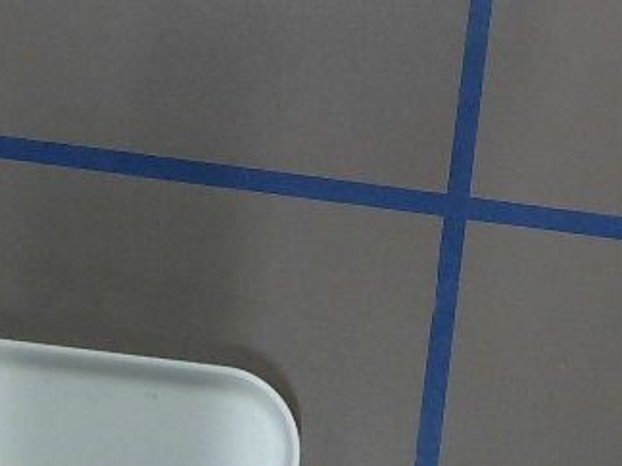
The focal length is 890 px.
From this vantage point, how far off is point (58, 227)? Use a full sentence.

Point (58, 227) is at a depth of 0.39 m.

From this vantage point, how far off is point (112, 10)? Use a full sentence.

Point (112, 10) is at a depth of 0.39 m.

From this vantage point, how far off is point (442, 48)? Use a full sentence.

Point (442, 48) is at a depth of 0.39 m.

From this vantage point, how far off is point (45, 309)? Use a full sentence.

Point (45, 309) is at a depth of 0.39 m.

